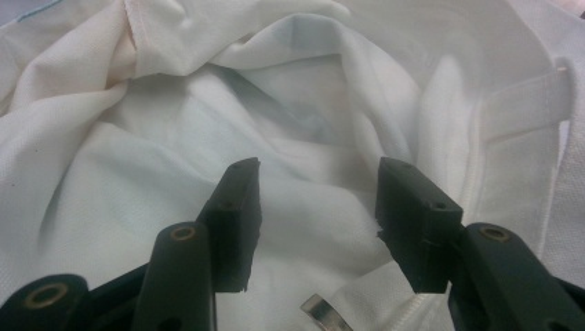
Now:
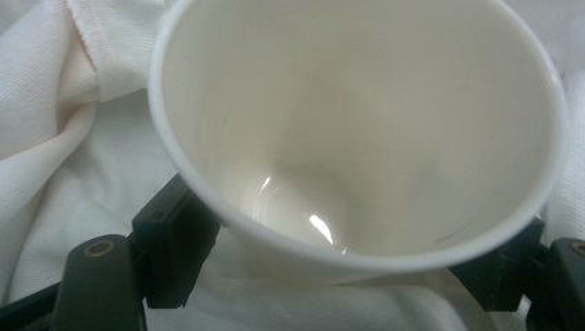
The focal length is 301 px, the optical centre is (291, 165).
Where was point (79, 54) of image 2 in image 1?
[126, 39]
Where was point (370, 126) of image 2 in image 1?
[318, 98]
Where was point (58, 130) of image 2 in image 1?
[105, 87]
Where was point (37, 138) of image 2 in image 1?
[95, 87]
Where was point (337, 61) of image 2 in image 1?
[295, 52]
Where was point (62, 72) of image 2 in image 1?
[115, 48]
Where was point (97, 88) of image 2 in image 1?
[134, 63]
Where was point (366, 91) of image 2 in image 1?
[315, 73]
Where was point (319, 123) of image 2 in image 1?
[285, 97]
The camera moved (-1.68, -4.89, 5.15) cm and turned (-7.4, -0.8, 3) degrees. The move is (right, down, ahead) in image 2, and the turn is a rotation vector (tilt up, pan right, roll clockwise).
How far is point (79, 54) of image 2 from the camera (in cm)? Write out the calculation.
Match in image 1: (126, 39)
Lens distortion: small
With the camera's turn undone = (126, 39) rotated by (7.4, 0.8, -3) degrees = (113, 1)
Shift in y = 1 − 54 = -53 px
Pixels from centre = 1 − 165 = -164 px
Depth = (focal length × move down − pixels from centre × move ahead) ÷ shift = (301 × (-4.89) − (-164) × 5.15) ÷ (-53) = (-1471.89 − (-844.6)) ÷ (-53) = -627.29 ÷ (-53) = 11.8 cm
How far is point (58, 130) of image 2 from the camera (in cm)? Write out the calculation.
Match in image 1: (105, 87)
Lens distortion: small
With the camera's turn undone = (105, 87) rotated by (7.4, 0.8, -3) degrees = (98, 55)
Shift in y = 55 − 130 = -75 px
Pixels from centre = 55 − 165 = -110 px
Depth = (focal length × move down − pixels from centre × move ahead) ÷ shift = (301 × (-4.89) − (-110) × 5.15) ÷ (-75) = (-1471.89 − (-566.5)) ÷ (-75) = -905.39 ÷ (-75) = 12.1 cm
